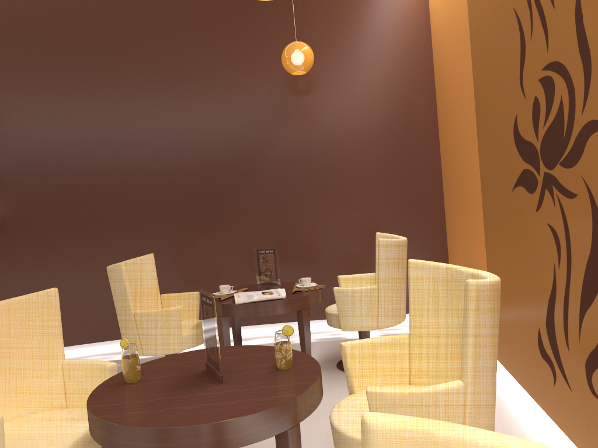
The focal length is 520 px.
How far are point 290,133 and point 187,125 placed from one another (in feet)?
3.44

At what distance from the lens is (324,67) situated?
17.2 feet

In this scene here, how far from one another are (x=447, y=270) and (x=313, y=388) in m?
0.82

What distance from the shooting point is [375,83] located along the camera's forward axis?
5212 millimetres

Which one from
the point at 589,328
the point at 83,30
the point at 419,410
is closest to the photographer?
the point at 419,410

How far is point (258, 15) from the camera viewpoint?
5.25 metres

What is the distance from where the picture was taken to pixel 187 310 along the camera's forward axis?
4.20 meters

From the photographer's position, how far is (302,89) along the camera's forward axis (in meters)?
5.26

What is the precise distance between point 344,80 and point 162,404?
4154 millimetres

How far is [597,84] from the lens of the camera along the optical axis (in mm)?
1886

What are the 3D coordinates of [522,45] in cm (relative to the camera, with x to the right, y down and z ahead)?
(113, -90, 262)

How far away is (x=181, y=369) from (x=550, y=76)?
2044 mm

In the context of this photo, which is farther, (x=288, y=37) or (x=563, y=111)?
(x=288, y=37)

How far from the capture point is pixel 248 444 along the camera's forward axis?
1599 mm

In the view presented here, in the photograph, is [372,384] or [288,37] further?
[288,37]

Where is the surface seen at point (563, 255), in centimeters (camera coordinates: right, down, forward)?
(119, 14, 232)

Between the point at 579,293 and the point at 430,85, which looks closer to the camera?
the point at 579,293

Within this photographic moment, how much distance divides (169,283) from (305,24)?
297 centimetres

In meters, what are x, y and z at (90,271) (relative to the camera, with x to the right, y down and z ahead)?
(-2.09, 0.48, 5.19)

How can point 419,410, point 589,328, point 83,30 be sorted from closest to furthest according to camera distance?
point 419,410 → point 589,328 → point 83,30

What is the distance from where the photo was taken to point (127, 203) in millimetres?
5240

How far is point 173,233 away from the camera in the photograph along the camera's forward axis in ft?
17.4

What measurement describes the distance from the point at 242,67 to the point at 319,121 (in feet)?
3.15
